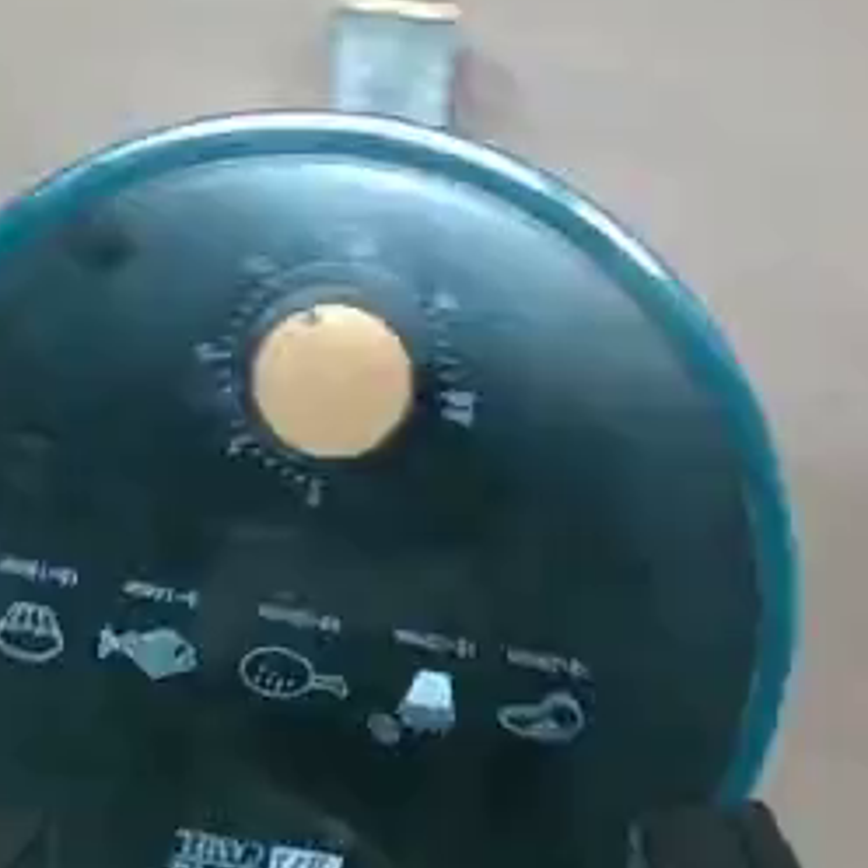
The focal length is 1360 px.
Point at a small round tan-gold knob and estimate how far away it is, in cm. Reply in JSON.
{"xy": [330, 379], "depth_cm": 26.0}
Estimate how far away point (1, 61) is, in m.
0.530
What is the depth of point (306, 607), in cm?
28.7
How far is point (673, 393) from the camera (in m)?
0.282
